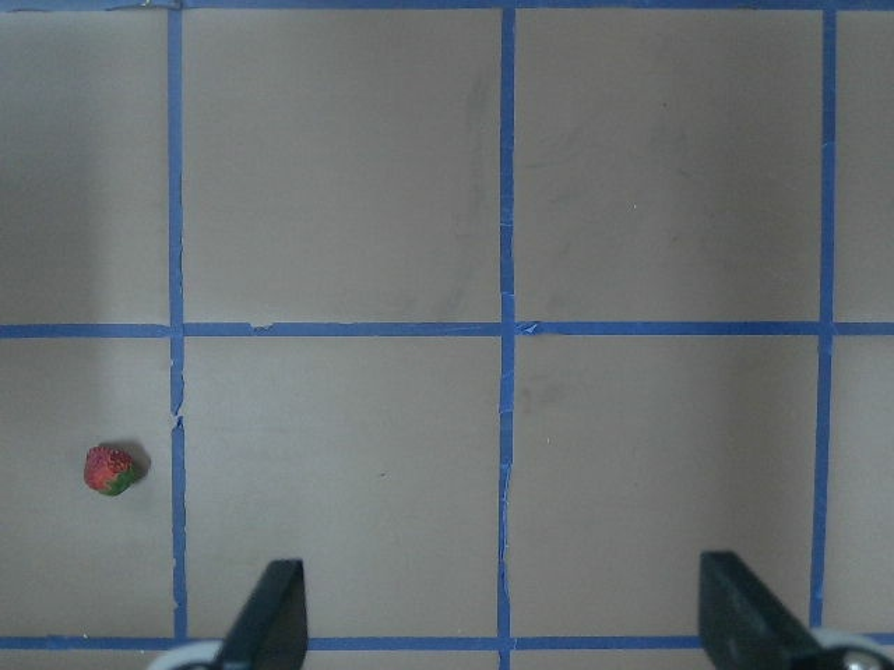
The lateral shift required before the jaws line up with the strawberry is twenty-five centimetres left.
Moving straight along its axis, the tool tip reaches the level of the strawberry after twenty-eight centimetres.
